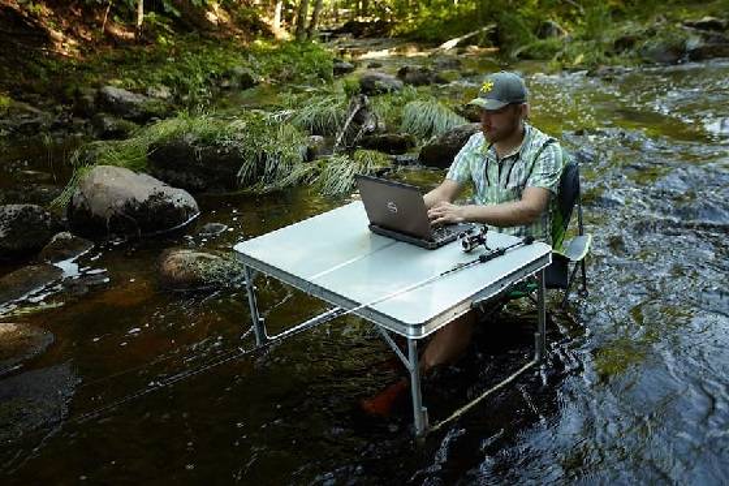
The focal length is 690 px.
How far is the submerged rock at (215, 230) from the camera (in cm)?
710.4
